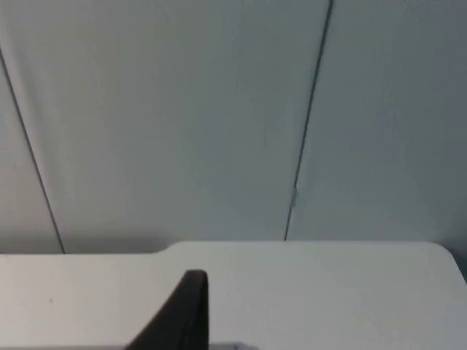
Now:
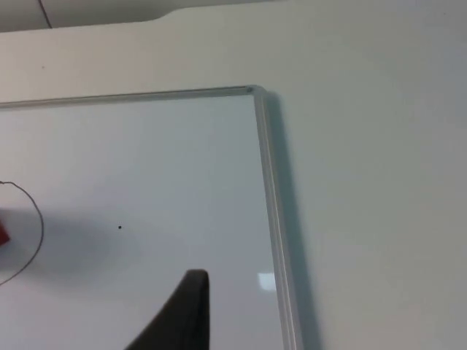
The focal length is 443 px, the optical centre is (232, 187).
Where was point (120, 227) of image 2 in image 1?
out of view
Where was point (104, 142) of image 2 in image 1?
out of view
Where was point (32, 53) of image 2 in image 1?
[44, 284]
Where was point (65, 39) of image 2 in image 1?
[76, 268]
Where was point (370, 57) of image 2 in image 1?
[346, 320]
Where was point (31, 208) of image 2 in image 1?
out of view
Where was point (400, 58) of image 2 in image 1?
[372, 325]
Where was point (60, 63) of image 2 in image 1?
[69, 299]
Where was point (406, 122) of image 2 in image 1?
out of view
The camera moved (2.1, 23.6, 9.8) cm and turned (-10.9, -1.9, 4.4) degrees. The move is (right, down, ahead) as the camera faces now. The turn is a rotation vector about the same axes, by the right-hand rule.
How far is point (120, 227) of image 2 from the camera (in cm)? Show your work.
In image 1: out of view, so can't triangulate
Depth ≈ 45.1 cm
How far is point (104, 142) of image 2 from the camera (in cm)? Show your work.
In image 1: out of view, so can't triangulate
Depth ≈ 52.8 cm
